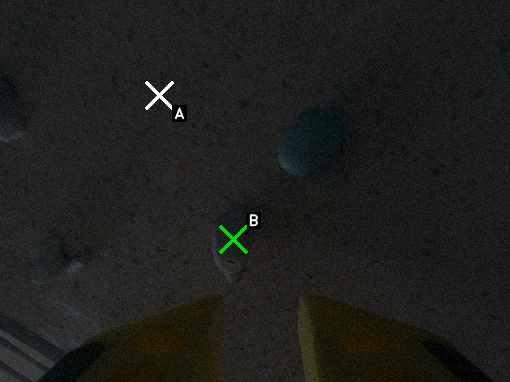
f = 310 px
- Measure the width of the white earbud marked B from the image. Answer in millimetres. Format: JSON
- {"value_mm": 15}
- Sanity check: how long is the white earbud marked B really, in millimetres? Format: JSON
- {"value_mm": 23}
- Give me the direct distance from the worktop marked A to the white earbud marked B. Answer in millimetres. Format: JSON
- {"value_mm": 57}
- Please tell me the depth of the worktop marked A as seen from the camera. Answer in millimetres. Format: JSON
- {"value_mm": 110}
